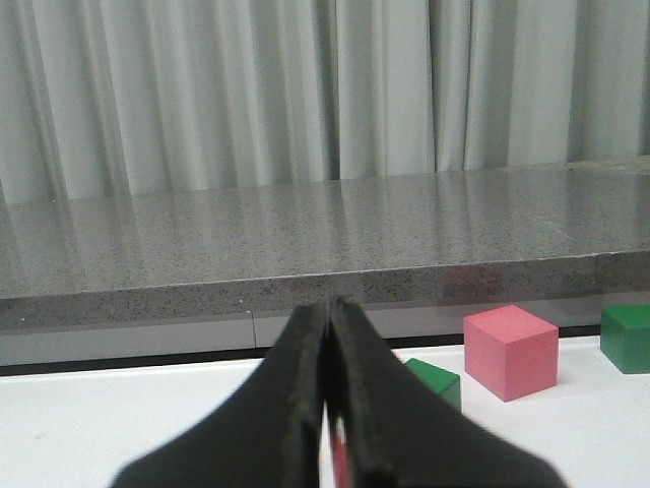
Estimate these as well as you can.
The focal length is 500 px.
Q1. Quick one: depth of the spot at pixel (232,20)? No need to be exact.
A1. About 110 centimeters.

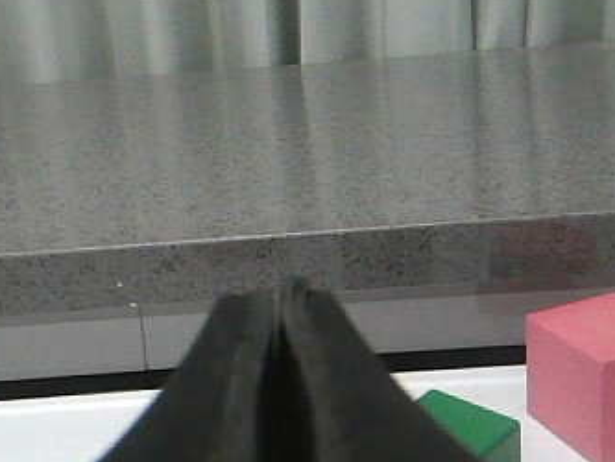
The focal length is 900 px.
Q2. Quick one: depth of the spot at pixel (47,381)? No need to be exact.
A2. About 59 centimeters.

